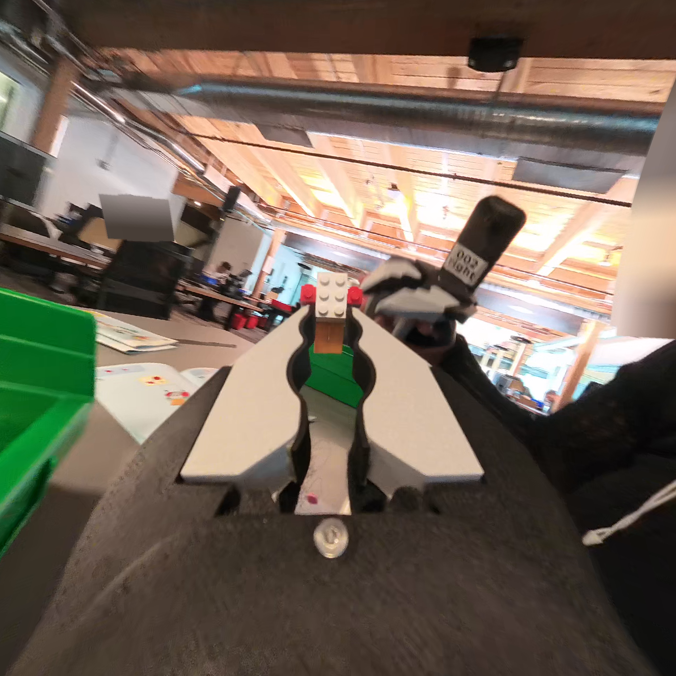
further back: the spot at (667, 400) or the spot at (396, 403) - the spot at (667, 400)
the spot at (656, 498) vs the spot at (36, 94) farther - the spot at (36, 94)
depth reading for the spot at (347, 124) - 8.7 ft
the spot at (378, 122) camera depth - 8.2 ft
